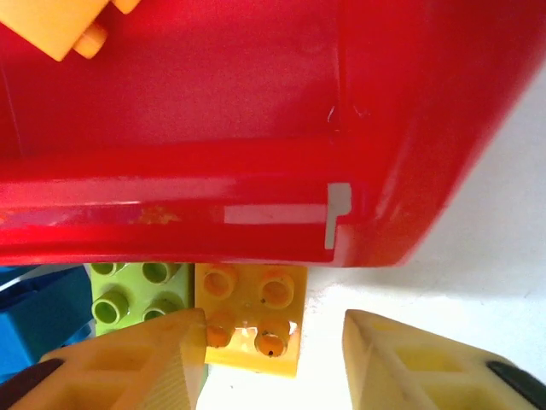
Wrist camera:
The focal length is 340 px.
Is the lime green brick @ [136, 295] further left than the gripper is? Return JSON.
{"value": true}
Along the line the hand is pointing, how far ahead of the fingertips does the lime green brick @ [136, 295] lie? Use centimetres. Return JSON.
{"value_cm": 0.8}
What lateral correction lines the TCP up with the yellow-orange square brick @ [252, 329]? Use centimetres. Return JSON. Positive means right.
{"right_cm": -0.7}
